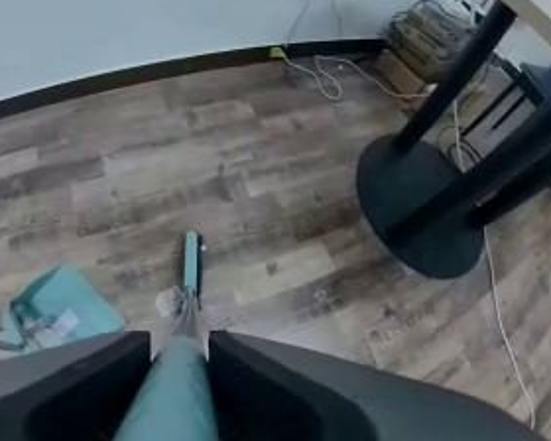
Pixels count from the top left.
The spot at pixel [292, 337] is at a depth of 76.6 cm.
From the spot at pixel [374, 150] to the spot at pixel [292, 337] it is 67.9 cm.
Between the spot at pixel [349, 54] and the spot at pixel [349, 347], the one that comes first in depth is the spot at pixel [349, 347].
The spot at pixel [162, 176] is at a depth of 81.1 cm.
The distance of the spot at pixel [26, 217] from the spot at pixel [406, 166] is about 125.1 cm.
